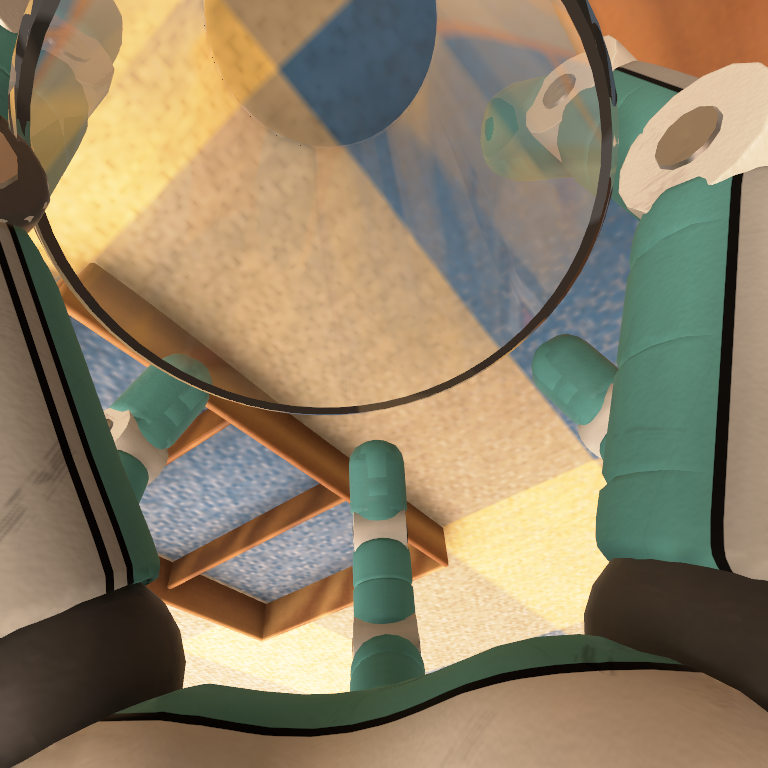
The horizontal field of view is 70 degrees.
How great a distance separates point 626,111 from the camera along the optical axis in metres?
0.070

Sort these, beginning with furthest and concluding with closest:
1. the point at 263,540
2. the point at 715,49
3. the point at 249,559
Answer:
the point at 249,559 → the point at 263,540 → the point at 715,49

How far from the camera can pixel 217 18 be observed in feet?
0.447

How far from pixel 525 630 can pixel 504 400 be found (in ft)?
0.828

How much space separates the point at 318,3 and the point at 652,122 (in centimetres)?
10.6

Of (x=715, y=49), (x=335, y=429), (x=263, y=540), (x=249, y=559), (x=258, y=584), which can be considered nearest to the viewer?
(x=715, y=49)

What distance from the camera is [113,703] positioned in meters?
0.040

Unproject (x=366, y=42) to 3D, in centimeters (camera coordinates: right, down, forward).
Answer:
(-0.5, -8.9, 14.2)

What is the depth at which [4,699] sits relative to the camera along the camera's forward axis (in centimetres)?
3.7

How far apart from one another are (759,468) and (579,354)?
106 mm

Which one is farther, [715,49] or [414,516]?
[414,516]

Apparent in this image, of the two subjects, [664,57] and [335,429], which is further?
[335,429]

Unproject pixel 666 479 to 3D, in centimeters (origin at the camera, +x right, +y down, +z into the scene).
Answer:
(2.3, 0.8, 4.5)

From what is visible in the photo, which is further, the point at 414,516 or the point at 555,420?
the point at 414,516

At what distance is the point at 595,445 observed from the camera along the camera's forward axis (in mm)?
141

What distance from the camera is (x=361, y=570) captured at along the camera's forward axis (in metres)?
0.160

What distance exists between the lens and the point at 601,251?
0.617 feet

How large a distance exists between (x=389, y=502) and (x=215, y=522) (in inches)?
6.11

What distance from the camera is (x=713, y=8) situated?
139 mm

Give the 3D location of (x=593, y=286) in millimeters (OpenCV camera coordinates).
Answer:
(76, -35, 198)

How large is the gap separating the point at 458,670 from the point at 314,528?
0.876 ft

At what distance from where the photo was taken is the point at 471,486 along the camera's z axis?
0.279 m

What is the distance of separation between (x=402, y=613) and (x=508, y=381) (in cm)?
11.1
